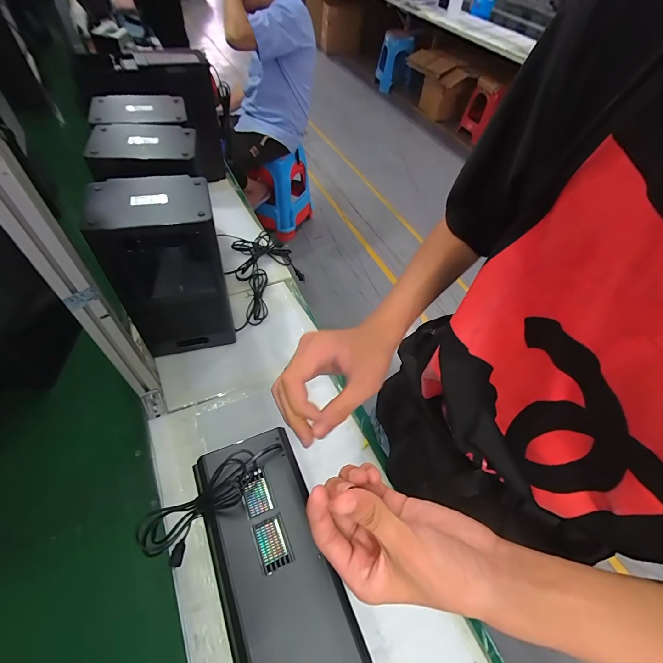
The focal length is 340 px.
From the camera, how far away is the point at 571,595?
22.2cm

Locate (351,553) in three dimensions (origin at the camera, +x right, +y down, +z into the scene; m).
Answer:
(0.014, 0.156, 0.239)

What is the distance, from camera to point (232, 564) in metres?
0.420

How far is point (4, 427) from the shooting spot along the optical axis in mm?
582

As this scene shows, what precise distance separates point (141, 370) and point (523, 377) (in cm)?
65.1

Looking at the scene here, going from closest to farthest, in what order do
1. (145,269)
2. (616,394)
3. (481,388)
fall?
(616,394), (481,388), (145,269)

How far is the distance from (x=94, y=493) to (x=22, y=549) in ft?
0.380

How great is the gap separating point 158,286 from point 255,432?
34.8 centimetres

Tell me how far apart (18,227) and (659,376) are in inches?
23.34

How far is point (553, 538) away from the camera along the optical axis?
32.6 centimetres

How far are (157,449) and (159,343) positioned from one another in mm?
232

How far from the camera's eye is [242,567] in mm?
421

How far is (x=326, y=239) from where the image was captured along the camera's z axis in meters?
2.261

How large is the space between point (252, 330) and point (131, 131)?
481 mm

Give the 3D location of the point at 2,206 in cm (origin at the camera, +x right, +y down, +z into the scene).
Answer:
(-35.7, -13.6, 37.0)

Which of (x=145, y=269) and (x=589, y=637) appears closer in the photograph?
(x=589, y=637)

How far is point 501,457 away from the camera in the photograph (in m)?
0.321

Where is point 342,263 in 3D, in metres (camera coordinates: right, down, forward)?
(0.070, -0.422, 2.109)

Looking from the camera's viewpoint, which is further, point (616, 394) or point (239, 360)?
point (239, 360)

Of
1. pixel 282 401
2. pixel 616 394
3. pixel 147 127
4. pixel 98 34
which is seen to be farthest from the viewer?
pixel 98 34

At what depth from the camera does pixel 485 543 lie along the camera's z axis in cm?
23.7

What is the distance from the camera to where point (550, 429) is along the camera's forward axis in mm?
265

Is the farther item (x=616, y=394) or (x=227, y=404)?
(x=227, y=404)
